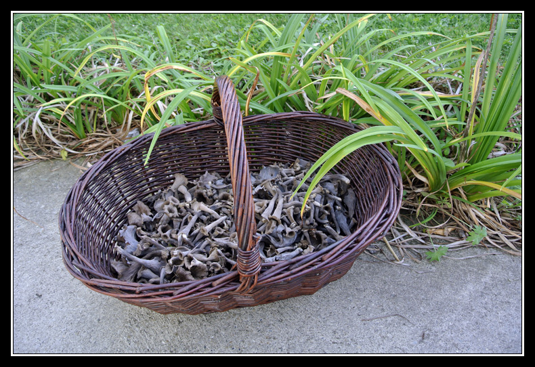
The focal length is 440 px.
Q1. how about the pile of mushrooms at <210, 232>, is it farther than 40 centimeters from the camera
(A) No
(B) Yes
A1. (B)

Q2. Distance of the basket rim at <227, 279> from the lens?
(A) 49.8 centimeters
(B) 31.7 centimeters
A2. (A)

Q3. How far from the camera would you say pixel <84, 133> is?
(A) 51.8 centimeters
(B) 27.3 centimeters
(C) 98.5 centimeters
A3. (C)

